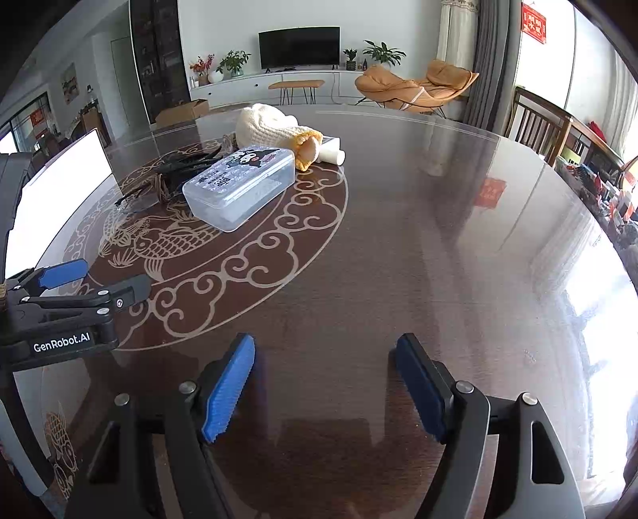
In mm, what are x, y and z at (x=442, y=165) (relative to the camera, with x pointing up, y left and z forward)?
(136, -150, 261)

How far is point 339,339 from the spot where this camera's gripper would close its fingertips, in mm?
8

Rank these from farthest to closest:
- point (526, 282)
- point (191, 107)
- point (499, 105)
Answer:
point (191, 107)
point (499, 105)
point (526, 282)

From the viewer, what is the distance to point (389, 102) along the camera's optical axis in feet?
4.420

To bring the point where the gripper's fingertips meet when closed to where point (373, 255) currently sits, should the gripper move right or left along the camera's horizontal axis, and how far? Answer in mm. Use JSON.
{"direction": "right", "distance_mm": 33}

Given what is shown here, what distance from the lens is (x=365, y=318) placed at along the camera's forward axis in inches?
5.40

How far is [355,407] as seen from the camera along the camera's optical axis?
10.7 centimetres

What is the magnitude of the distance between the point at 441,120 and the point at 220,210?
49.2 centimetres

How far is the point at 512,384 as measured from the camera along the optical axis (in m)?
0.104

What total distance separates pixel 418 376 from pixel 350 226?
126mm

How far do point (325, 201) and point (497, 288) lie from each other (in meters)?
0.157

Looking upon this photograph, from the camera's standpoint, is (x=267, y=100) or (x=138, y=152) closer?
(x=138, y=152)

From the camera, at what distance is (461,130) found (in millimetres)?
375

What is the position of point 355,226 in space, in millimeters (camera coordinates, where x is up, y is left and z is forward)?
(37, -25, 185)

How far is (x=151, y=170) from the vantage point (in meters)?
0.275

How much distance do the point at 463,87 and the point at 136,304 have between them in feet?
6.933

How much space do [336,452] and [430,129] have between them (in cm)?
47.0

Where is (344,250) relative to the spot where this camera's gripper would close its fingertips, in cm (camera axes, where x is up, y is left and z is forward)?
(5.3, -1.4, 4.0)

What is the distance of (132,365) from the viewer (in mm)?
113

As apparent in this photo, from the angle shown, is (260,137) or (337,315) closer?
(337,315)

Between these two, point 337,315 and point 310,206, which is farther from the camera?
point 310,206

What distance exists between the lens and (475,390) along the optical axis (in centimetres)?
6.6

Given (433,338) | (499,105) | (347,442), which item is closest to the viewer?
(347,442)

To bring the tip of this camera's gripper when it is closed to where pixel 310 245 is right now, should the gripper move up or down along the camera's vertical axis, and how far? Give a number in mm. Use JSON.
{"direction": "up", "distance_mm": 57}

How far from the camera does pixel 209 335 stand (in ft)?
0.426

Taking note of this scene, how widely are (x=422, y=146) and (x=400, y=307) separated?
27.2 cm

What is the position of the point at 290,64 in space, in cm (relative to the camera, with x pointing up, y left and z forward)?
(231.2, 35.9, 195.7)
